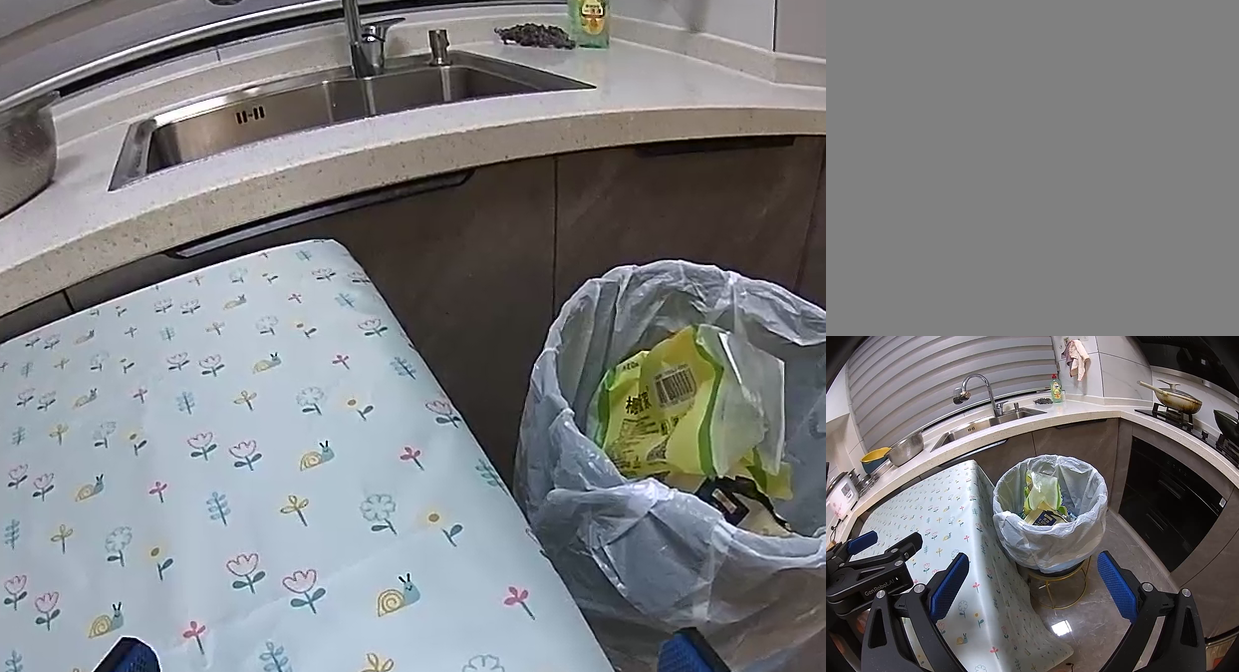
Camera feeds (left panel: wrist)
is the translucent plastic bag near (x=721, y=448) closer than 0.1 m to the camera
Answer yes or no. No.
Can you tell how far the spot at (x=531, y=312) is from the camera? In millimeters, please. That's 721 mm.
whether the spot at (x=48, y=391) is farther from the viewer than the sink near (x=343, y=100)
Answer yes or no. No.
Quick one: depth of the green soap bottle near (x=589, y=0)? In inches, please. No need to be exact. Roughly 38 in from the viewpoint.
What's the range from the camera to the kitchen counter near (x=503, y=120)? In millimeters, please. About 581 mm from the camera.
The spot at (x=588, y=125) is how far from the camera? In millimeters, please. 604 mm, roughly.
